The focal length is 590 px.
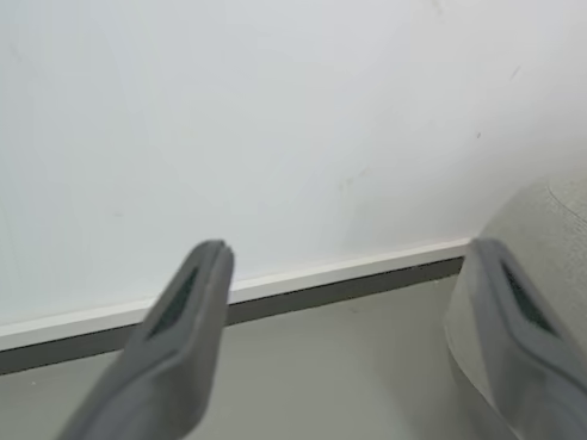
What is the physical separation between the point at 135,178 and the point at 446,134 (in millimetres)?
403

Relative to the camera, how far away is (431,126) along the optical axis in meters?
0.75

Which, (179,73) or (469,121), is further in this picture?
(469,121)

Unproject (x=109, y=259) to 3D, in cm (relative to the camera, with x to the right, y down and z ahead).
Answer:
(-20.4, 4.4, 66.6)

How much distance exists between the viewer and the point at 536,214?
1.785 feet

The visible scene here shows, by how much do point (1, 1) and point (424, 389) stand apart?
24.55 inches

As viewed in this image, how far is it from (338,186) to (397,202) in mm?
109

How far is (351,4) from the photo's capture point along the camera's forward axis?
24.05 inches

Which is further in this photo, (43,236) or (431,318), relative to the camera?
(431,318)

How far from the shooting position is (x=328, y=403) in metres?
0.71

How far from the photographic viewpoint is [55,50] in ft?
1.72

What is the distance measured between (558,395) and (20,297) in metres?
0.66

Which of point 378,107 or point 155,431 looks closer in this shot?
point 155,431

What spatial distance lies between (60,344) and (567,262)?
55.8 cm

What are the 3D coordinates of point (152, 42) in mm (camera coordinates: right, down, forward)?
(-132, -167, 553)

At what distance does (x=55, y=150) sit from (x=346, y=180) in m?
0.34

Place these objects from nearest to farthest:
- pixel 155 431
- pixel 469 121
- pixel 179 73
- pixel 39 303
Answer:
pixel 155 431, pixel 179 73, pixel 39 303, pixel 469 121

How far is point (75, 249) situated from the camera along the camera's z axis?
64.3 centimetres

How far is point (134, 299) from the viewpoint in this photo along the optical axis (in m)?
0.71

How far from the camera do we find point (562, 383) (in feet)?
0.24

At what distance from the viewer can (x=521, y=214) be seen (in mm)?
559

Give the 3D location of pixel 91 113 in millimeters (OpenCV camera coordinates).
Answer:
(-192, -102, 568)

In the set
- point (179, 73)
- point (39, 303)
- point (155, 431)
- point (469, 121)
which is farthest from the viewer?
point (469, 121)
